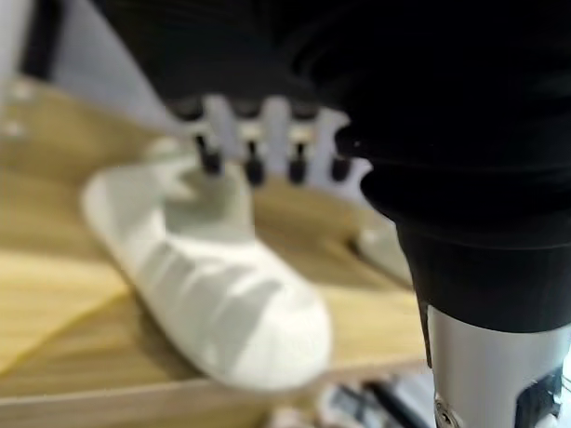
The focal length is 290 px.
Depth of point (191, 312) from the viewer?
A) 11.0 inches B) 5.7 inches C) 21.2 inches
B

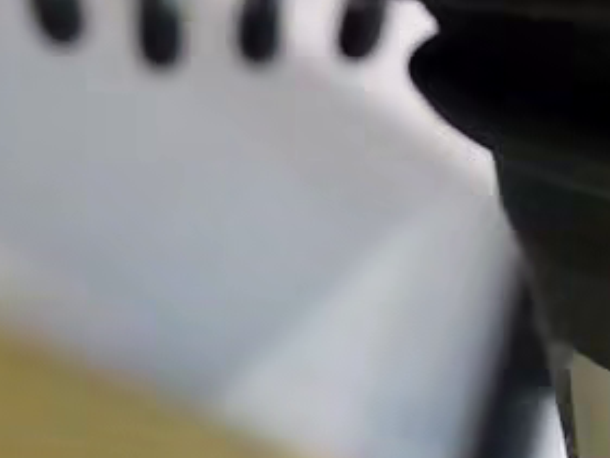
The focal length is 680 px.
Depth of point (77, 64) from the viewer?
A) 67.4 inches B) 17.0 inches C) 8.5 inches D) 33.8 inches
C

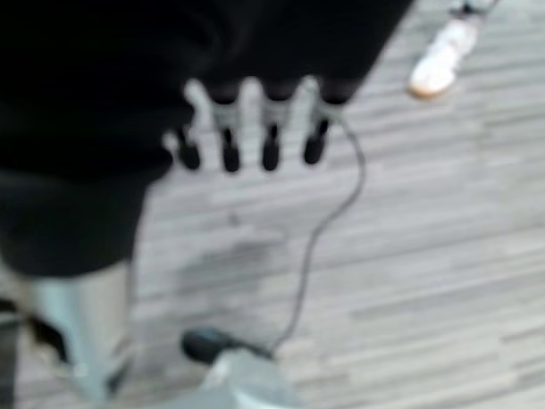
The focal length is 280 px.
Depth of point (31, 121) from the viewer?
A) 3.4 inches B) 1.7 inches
A

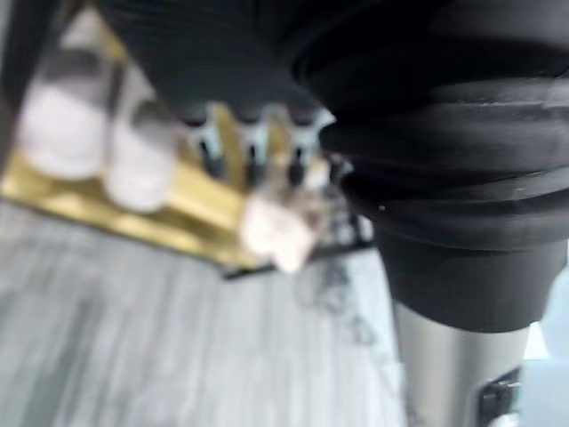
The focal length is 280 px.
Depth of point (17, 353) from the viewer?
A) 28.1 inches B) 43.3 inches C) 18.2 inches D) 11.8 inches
C

